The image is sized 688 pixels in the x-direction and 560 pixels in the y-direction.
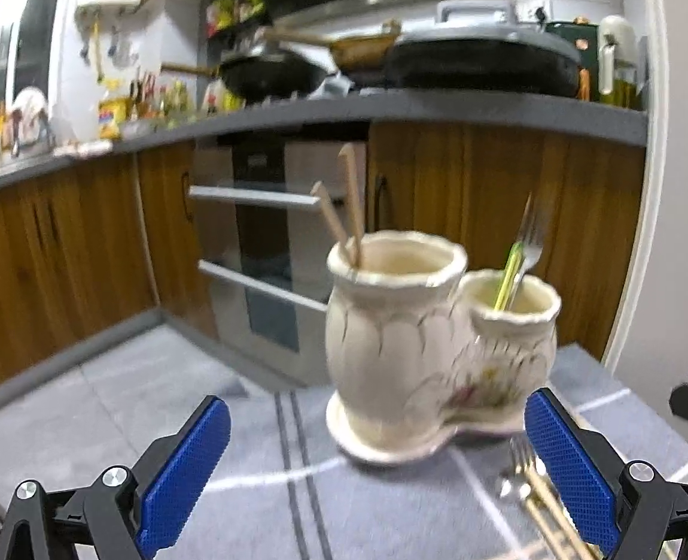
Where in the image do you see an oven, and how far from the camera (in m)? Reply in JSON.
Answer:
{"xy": [259, 234], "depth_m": 0.844}

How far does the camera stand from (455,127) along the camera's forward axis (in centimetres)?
48.9

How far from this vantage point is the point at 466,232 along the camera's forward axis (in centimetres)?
53.5

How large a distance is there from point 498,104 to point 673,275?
0.305m

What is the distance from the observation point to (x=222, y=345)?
1171 millimetres

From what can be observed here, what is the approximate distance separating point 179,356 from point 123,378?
0.237 m

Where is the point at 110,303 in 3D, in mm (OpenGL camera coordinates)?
(-933, -83, -1256)

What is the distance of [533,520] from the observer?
18.6 cm

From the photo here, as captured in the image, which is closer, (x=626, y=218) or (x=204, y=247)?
(x=626, y=218)

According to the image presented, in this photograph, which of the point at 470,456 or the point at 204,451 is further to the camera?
the point at 470,456

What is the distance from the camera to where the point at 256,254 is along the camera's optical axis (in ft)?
2.875

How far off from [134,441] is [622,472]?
1133mm

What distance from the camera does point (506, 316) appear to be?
217 millimetres

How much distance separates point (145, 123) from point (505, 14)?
4.689 ft

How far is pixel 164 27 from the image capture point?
1.323 m

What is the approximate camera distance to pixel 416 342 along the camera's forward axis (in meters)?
0.199

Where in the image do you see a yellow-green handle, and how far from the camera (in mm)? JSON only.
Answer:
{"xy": [520, 258], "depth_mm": 273}

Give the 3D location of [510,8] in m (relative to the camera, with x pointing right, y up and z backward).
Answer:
(0.241, 0.423, -0.409)

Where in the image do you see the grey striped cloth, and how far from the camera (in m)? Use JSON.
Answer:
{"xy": [379, 557], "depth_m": 0.179}

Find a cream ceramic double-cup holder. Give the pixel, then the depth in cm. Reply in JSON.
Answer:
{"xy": [427, 342], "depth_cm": 20.1}

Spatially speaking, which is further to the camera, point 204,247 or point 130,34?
point 130,34
